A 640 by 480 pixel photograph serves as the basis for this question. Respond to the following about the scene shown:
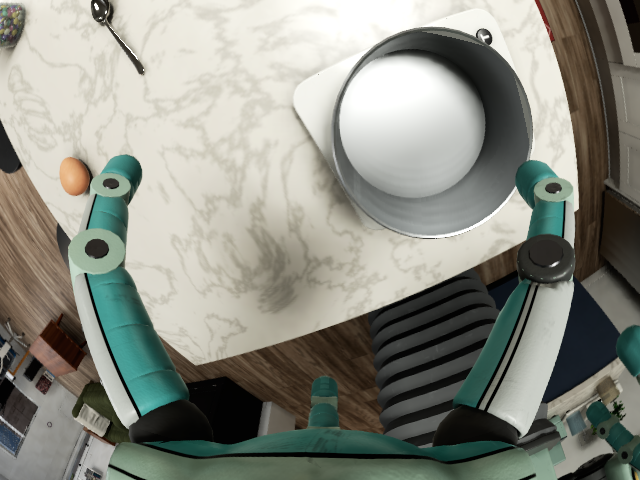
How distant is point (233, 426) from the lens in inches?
74.52

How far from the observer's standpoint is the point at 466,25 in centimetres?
17.3

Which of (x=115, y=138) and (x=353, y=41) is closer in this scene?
(x=353, y=41)

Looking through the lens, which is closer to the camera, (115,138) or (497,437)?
(497,437)

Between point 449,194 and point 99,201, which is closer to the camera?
point 99,201

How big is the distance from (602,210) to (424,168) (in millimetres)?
2072

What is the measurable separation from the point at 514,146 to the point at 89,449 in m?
6.464

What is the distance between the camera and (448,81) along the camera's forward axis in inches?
7.97

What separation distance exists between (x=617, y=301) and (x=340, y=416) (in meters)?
2.792

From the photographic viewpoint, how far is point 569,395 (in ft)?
2.260

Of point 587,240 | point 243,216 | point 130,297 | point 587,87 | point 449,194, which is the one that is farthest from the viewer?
point 587,240

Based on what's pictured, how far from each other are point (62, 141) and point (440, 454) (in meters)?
0.469

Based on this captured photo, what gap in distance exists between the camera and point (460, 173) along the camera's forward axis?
248 mm

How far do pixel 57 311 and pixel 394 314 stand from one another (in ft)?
11.054

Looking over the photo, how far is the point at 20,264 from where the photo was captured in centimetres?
166.3

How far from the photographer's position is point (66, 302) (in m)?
1.851

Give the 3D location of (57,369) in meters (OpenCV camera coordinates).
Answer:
(-3.083, 1.521, 1.935)

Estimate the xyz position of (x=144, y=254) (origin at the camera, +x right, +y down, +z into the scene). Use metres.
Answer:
(-0.251, 0.021, 0.341)

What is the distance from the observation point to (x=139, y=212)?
12.04 inches

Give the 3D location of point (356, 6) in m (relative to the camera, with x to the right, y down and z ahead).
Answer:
(0.033, -0.213, 0.188)

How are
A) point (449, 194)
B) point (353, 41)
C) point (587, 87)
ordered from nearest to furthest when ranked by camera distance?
point (353, 41) < point (449, 194) < point (587, 87)

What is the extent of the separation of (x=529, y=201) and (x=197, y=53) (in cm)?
29.2

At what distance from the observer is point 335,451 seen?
2.4cm
